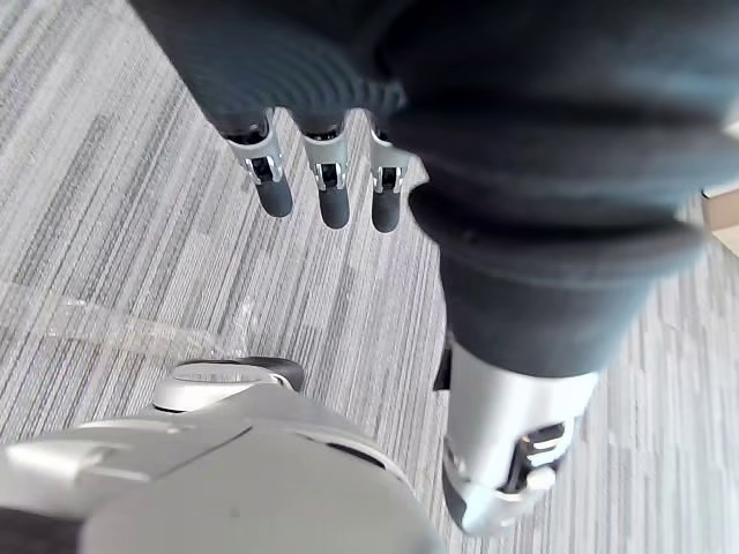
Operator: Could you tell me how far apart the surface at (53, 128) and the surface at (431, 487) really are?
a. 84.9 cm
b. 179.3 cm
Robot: a. 84.9 cm
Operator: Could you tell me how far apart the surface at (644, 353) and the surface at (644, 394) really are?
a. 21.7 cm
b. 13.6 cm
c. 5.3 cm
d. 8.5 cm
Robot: b. 13.6 cm
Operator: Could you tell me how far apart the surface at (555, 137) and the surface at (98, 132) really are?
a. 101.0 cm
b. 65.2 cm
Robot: b. 65.2 cm
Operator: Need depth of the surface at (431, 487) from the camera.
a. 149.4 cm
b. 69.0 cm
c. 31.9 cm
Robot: b. 69.0 cm
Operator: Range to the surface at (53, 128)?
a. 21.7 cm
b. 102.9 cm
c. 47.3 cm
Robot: c. 47.3 cm
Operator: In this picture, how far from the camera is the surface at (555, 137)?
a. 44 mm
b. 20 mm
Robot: a. 44 mm
